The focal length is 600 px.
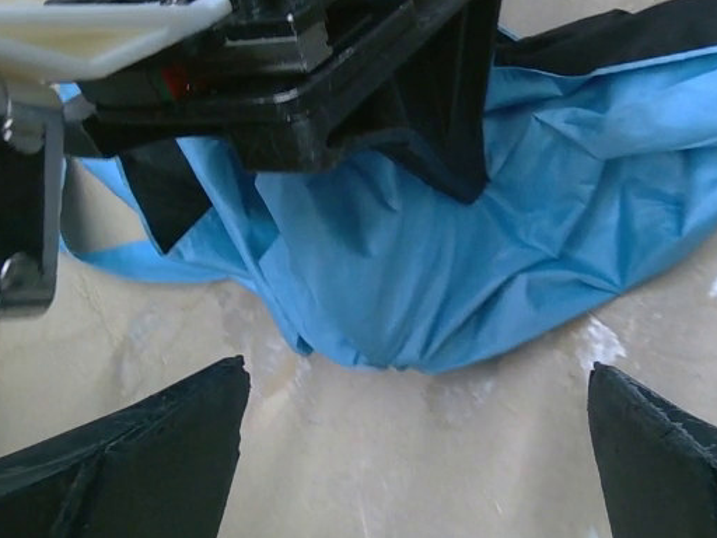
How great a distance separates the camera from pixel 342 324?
18.3cm

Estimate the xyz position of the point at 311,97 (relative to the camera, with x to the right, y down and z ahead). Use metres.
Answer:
(-0.008, -0.032, 0.116)

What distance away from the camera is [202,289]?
29.3cm

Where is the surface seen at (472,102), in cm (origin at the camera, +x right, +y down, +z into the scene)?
(3.6, -5.2, 18.7)

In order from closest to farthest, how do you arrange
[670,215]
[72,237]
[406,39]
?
[406,39]
[670,215]
[72,237]

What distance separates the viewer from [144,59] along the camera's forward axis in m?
0.12

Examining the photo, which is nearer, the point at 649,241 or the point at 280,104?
the point at 280,104

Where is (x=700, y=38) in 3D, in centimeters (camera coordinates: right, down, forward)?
(9.5, -6.4, 15.5)

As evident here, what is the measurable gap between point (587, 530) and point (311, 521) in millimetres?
107

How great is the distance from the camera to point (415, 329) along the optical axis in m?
0.19

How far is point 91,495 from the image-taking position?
0.289ft

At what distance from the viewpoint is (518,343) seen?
0.660 feet

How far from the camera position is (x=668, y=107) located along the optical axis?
16.1 centimetres

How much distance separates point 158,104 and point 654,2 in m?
0.19

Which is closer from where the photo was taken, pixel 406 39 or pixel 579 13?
pixel 406 39

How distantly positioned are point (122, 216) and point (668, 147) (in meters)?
0.27

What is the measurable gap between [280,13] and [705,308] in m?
0.16

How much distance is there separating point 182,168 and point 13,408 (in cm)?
18.3

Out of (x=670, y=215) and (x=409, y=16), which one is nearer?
(x=409, y=16)

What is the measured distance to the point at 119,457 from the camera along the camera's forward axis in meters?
0.10

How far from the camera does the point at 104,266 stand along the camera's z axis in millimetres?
323

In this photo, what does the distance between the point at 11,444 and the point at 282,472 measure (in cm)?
16.0

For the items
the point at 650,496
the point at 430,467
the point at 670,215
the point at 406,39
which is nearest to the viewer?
the point at 650,496
